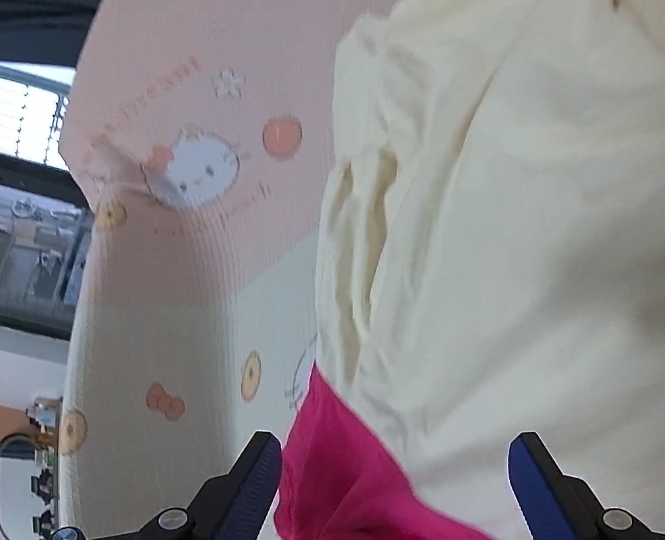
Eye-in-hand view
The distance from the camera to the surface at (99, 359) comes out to 42 centimetres.
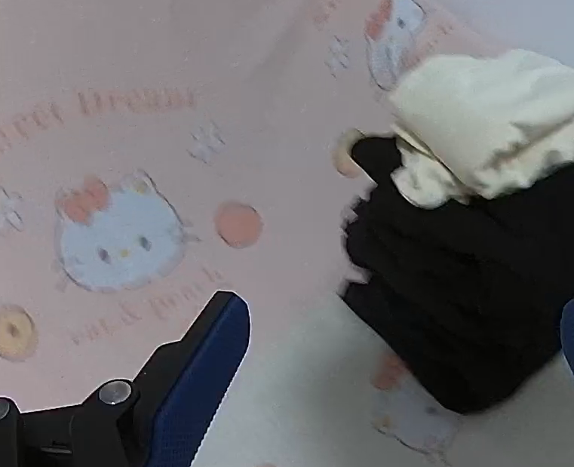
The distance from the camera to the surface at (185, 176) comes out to 67 centimetres.
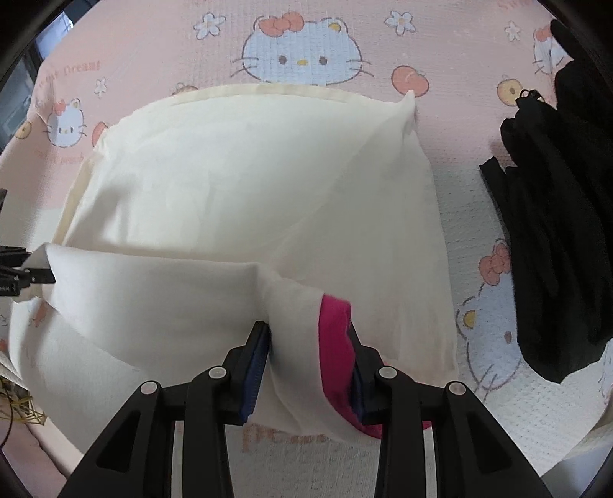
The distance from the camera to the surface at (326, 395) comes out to 9 centimetres.
